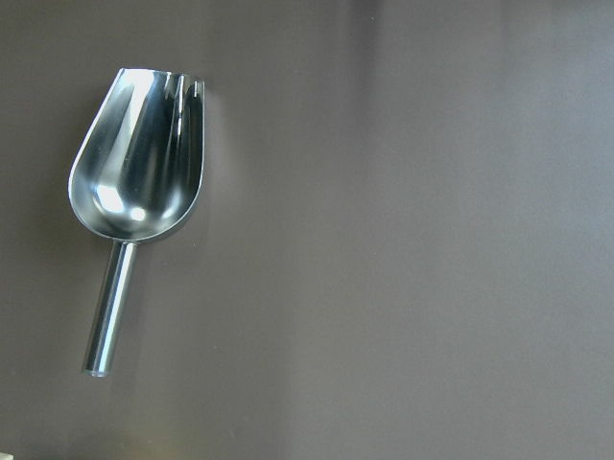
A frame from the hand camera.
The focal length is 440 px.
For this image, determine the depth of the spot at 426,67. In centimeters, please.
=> About 35.6 cm
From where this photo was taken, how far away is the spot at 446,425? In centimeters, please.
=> About 34.1 cm
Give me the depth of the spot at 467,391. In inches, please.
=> About 13.5 in
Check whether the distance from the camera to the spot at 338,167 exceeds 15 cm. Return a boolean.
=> True
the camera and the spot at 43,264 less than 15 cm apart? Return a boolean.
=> False
